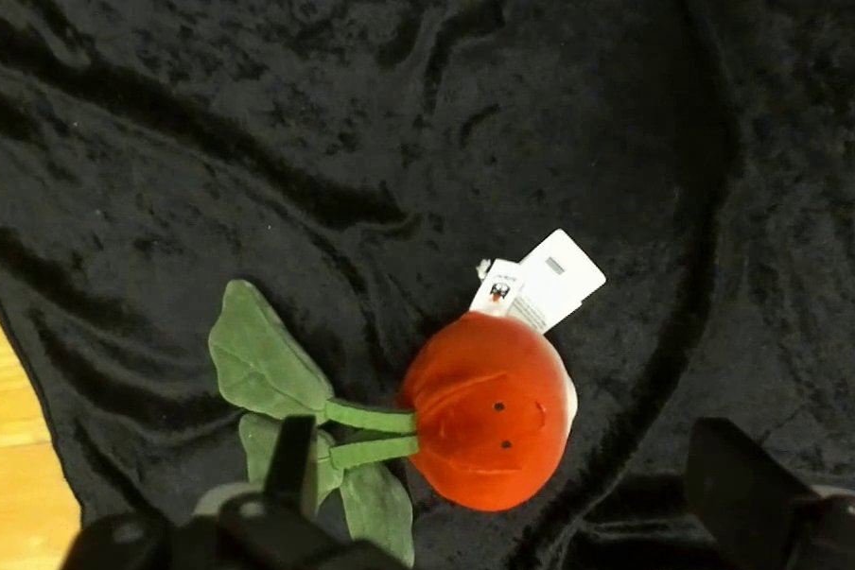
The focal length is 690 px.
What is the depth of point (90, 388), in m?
0.364
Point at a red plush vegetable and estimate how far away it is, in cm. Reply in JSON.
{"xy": [490, 420], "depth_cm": 27.2}
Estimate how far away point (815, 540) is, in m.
0.101
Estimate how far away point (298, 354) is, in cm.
30.2
